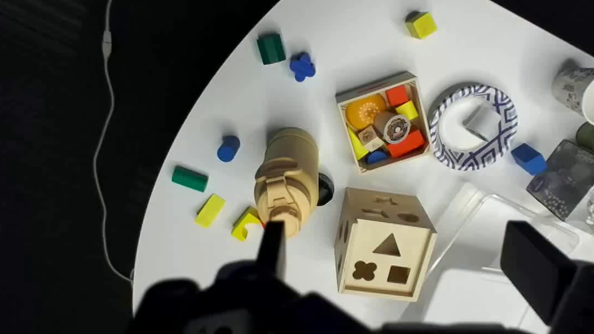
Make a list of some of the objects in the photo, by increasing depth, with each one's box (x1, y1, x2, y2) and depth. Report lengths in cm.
1. tan water bottle: [254, 128, 319, 237]; 52.3 cm
2. yellow block: [406, 12, 437, 39]; 60.4 cm
3. green block: [257, 33, 286, 65]; 62.5 cm
4. blue block: [290, 53, 316, 82]; 64.3 cm
5. blue block: [217, 136, 240, 163]; 67.2 cm
6. wooden shape sorter box: [334, 188, 437, 301]; 67.4 cm
7. red block: [385, 85, 409, 107]; 67.6 cm
8. yellow block: [395, 100, 419, 121]; 68.2 cm
9. blue block: [511, 143, 547, 176]; 69.4 cm
10. red block: [387, 130, 425, 158]; 70.5 cm
11. clear plastic container: [417, 185, 579, 327]; 71.6 cm
12. yellow block: [347, 127, 368, 160]; 72.0 cm
13. blue block: [367, 151, 388, 164]; 72.0 cm
14. black round lid: [317, 172, 335, 206]; 72.4 cm
15. patterned paper plate: [429, 84, 518, 171]; 72.6 cm
16. green block: [171, 166, 208, 192]; 73.0 cm
17. yellow block: [231, 207, 262, 241]; 75.7 cm
18. yellow block: [195, 194, 225, 228]; 76.8 cm

